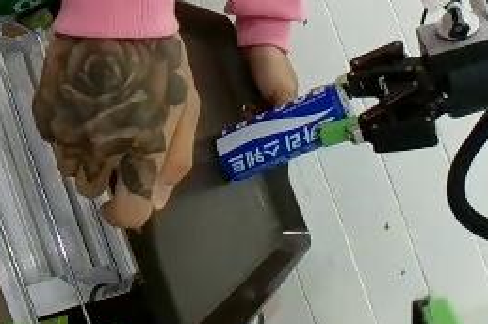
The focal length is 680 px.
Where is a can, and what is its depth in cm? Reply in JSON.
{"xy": [281, 138], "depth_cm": 63.6}
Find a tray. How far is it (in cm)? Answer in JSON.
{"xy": [215, 249], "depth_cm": 63.3}
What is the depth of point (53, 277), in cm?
60.4
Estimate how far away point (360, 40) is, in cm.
209.5
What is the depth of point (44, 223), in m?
0.623
